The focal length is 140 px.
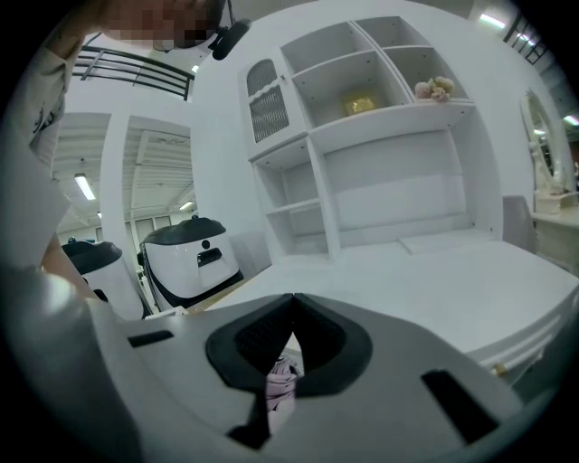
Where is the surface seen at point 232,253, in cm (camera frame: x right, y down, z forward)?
(-41.8, 17.2, 88.4)

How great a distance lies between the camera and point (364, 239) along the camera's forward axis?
2.110ft

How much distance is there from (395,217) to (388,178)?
7.37 inches

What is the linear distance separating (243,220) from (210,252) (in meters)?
0.36

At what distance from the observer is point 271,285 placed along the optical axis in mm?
432

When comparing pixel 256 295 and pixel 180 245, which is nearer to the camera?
pixel 256 295

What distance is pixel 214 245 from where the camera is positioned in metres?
0.75

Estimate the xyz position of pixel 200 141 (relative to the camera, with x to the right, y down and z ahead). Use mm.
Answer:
(-969, -915, 1125)

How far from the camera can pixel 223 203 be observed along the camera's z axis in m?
1.08

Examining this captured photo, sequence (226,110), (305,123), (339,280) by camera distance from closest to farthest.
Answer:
(339,280), (305,123), (226,110)

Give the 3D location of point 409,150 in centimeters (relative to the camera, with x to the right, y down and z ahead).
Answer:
(54.3, -36.5, 46.9)

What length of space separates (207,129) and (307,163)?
115.7 centimetres

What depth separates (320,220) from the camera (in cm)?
72.6

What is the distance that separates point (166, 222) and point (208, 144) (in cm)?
461.3

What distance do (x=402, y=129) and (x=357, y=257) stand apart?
593 millimetres

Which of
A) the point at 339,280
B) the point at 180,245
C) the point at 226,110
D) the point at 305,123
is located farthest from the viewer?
the point at 226,110

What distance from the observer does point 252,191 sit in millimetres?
897

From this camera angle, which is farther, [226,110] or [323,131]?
[226,110]

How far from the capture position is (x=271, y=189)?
0.66m

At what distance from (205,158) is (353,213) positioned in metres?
1.37

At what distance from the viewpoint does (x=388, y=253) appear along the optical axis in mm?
460

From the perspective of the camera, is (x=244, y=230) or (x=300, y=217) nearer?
(x=300, y=217)

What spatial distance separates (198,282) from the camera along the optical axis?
2.017ft
